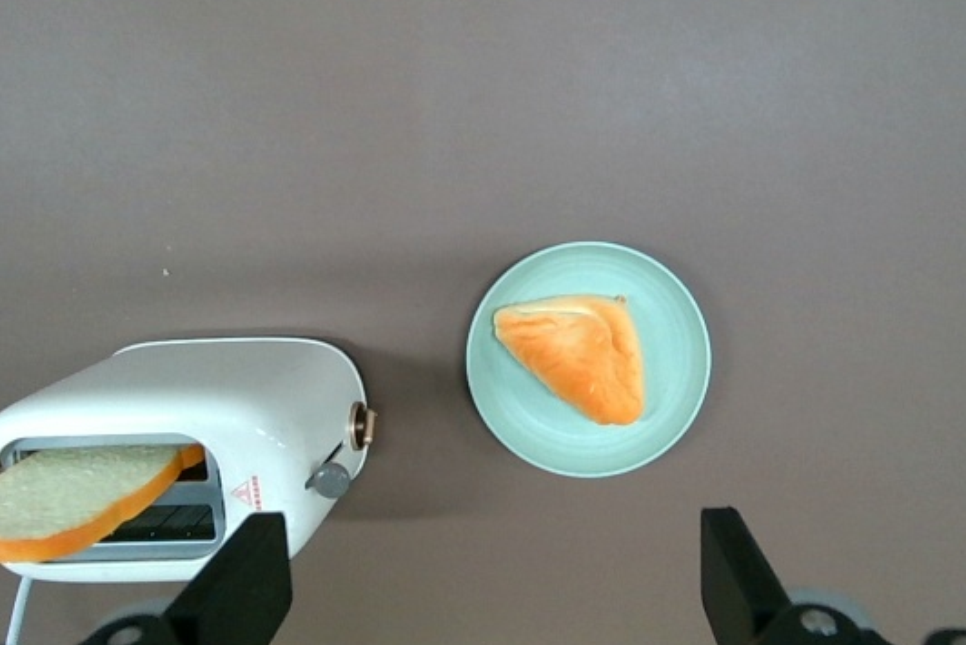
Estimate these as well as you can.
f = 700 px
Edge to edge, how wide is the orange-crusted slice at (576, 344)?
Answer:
9.8 cm.
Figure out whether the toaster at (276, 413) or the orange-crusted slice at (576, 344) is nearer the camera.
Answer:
The toaster.
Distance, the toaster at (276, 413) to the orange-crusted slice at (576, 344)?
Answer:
22.4 cm.
